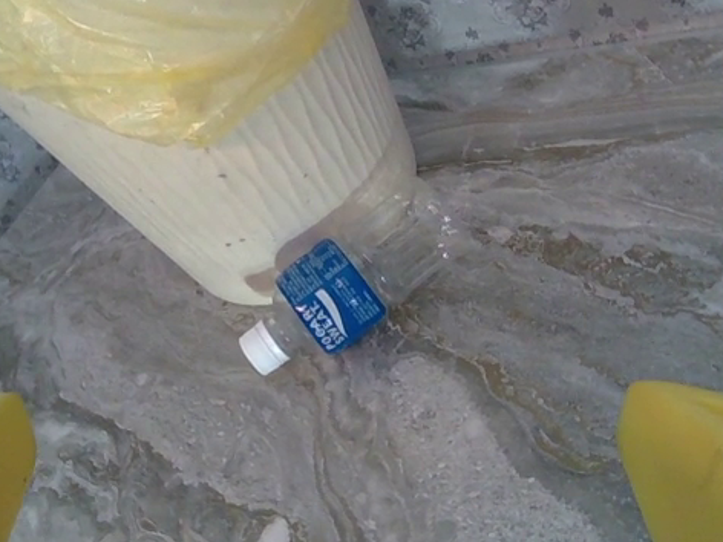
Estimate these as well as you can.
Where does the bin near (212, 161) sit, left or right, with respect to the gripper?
left

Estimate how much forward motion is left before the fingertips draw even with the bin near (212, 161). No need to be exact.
0.25 m

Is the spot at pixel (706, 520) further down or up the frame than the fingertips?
down

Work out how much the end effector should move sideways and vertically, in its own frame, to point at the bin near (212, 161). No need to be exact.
left: 0.06 m, down: 0.06 m

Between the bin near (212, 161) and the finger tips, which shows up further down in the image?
the finger tips

